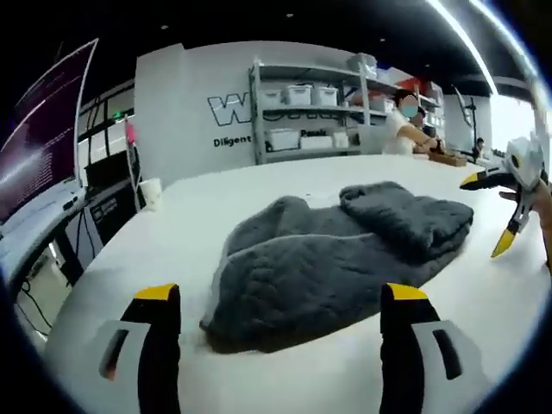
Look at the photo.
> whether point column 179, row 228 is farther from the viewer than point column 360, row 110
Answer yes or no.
No.
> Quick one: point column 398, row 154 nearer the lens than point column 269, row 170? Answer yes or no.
No.
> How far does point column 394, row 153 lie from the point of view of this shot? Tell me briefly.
That's 130.6 cm.
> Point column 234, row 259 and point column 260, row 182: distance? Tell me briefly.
Roughly 42.4 cm.
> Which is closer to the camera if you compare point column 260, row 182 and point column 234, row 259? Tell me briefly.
Point column 234, row 259, by the look of it.
